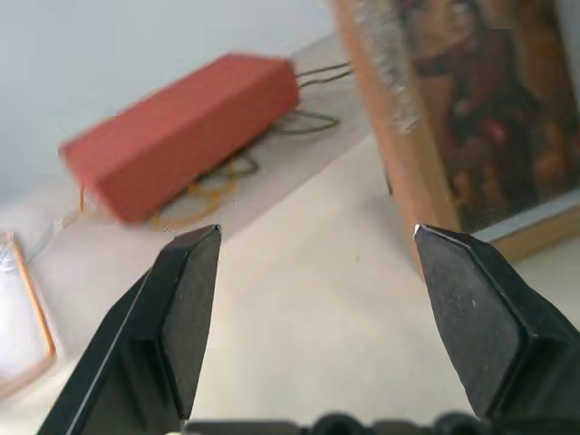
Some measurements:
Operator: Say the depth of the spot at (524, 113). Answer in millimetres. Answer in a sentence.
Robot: It's 172 mm away.
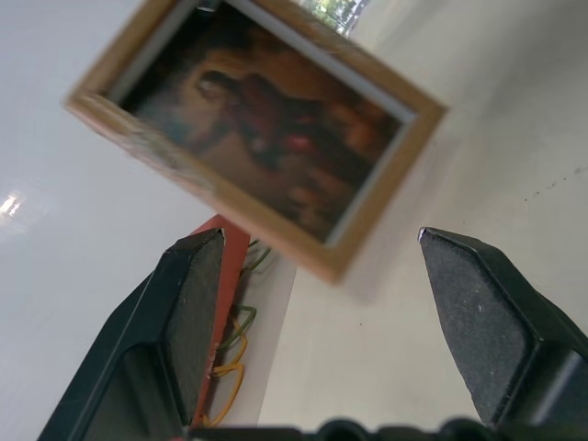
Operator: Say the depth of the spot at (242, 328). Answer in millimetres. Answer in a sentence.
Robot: It's 350 mm away.
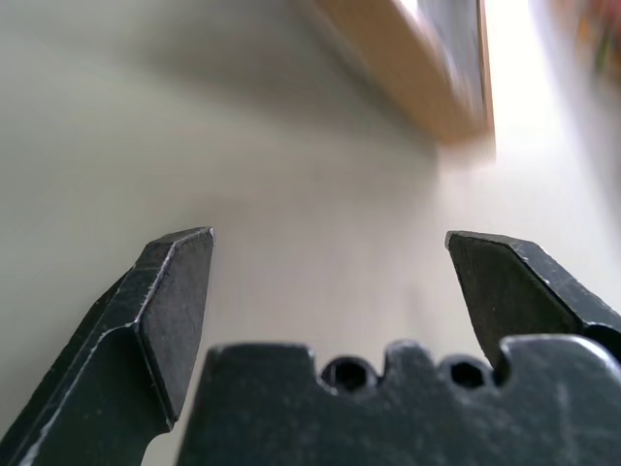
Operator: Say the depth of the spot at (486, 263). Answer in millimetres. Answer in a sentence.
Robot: It's 85 mm away.
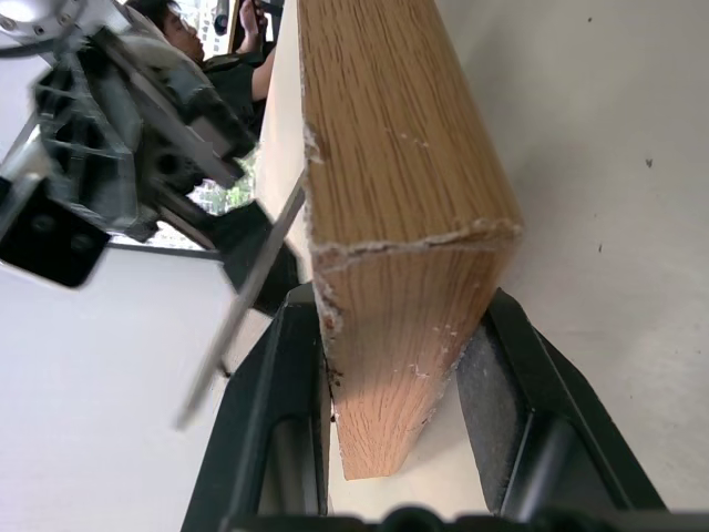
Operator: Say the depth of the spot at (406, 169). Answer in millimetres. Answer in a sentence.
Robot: It's 67 mm away.
